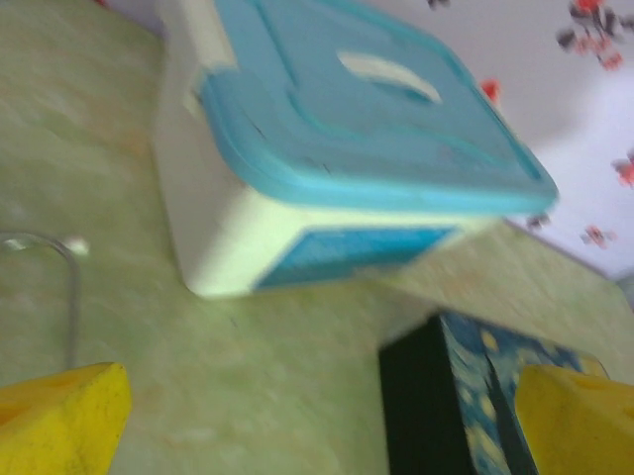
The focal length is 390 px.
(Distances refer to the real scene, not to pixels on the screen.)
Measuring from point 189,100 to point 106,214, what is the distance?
159 mm

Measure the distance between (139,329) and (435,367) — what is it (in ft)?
0.742

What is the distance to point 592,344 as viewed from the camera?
616 mm

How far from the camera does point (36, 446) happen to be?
0.066 metres

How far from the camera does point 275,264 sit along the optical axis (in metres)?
0.293

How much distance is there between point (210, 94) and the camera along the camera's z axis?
191 millimetres

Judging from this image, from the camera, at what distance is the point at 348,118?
232mm

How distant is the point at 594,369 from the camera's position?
0.403 meters

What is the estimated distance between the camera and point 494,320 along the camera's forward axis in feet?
1.684

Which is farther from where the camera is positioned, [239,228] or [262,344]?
[262,344]

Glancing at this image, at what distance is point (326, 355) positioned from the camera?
1.143ft

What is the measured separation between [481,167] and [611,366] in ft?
1.730

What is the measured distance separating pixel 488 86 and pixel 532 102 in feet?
0.237

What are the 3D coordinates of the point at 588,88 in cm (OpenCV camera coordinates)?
(37.3, -20.4, 52.9)

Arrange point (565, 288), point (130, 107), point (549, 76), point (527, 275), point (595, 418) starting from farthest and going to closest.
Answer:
1. point (565, 288)
2. point (527, 275)
3. point (549, 76)
4. point (130, 107)
5. point (595, 418)

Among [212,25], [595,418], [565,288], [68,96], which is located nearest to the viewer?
[595,418]

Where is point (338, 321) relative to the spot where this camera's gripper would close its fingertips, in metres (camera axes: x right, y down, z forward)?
(0.019, 0.051, 0.282)

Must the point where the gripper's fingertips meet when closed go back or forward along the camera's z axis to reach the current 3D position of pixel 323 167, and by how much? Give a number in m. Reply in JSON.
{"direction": "forward", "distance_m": 0.091}

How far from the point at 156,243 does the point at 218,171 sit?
13.1 cm

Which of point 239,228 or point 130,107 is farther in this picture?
point 130,107

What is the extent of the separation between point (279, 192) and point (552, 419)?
0.437ft

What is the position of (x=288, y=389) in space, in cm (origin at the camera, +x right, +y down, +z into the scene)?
(-2.3, 12.2, 31.2)

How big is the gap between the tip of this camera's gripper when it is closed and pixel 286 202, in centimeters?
10.2

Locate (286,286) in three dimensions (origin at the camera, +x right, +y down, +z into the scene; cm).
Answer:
(-2.8, 4.5, 35.6)

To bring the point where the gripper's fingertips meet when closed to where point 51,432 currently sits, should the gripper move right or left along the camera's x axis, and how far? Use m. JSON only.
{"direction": "left", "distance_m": 0.048}

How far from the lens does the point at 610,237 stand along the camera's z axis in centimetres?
75.2

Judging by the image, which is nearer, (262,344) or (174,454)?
(174,454)
